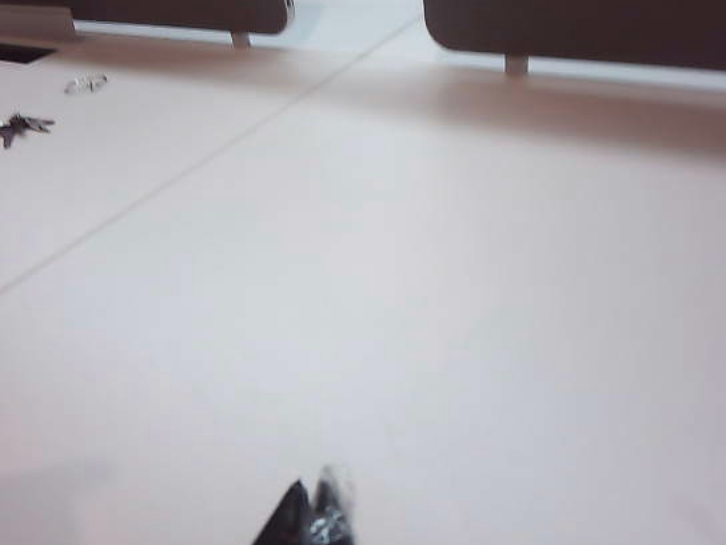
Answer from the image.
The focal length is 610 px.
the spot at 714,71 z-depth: 0.528 meters.
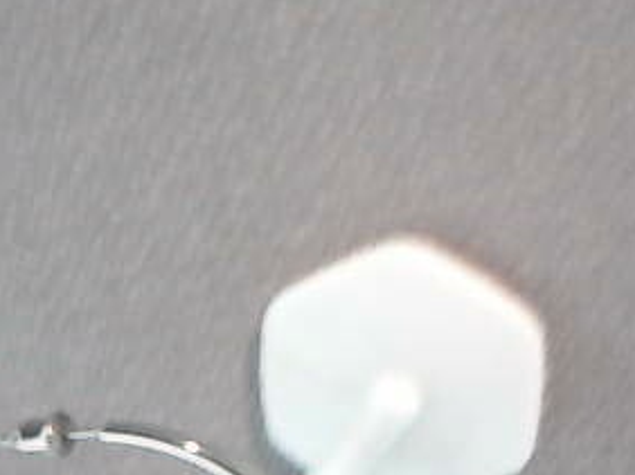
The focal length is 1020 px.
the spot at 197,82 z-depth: 0.102 meters.
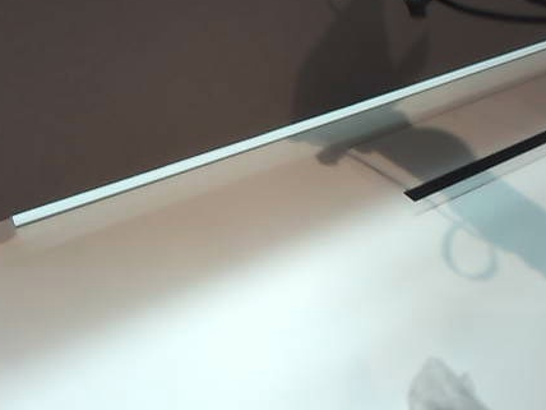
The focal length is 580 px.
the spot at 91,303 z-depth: 0.410 meters.
